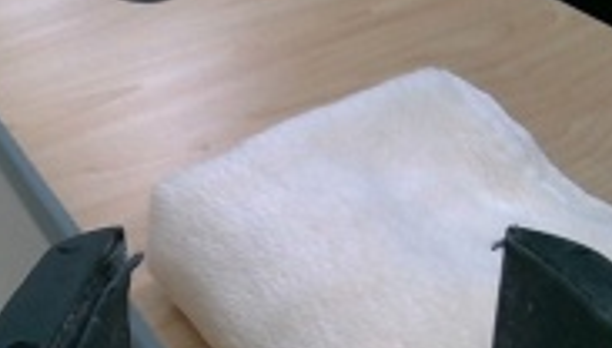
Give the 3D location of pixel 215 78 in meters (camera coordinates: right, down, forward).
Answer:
(-0.050, -0.052, 0.401)

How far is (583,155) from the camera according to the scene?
0.390 m

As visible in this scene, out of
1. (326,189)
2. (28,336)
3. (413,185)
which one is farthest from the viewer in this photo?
(413,185)

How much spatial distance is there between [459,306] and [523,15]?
0.338 m

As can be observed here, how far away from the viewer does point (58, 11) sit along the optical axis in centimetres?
43.8

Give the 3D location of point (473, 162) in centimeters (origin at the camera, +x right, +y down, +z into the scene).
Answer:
(6.5, -0.4, 29.6)

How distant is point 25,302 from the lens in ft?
0.250

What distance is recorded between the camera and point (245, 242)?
23.3 centimetres

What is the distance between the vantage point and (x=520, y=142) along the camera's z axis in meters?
0.304

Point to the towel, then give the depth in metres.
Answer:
(399, 276), 0.227 metres

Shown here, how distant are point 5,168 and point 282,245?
8.8 cm

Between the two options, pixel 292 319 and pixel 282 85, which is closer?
pixel 292 319

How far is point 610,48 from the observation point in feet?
1.603

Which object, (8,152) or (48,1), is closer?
(8,152)

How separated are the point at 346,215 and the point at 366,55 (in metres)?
0.215

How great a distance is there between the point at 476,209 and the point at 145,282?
0.130 meters

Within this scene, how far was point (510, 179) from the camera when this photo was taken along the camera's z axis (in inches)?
11.56

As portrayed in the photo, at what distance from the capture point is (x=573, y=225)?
10.97 inches
